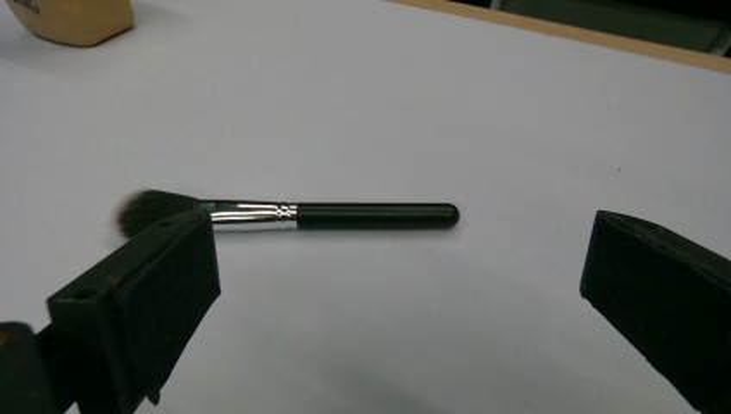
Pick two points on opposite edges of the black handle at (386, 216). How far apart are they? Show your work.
True size ≈ 7.3 cm
Edges: (297, 216), (459, 216)
Apparent size = 459 − 297 = 162 px
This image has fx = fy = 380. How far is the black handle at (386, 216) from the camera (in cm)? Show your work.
Distance from the camera = focal length × true size / apparent size = 380 × 7.3 / 162 = 17.1 cm
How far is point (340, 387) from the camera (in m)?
0.129
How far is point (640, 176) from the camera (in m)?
0.209
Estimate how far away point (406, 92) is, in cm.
26.1
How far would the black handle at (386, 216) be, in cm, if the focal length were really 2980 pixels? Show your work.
Distance from the camera = focal length × true size / apparent size = 2980 × 7.3 / 162 = 134.3 cm
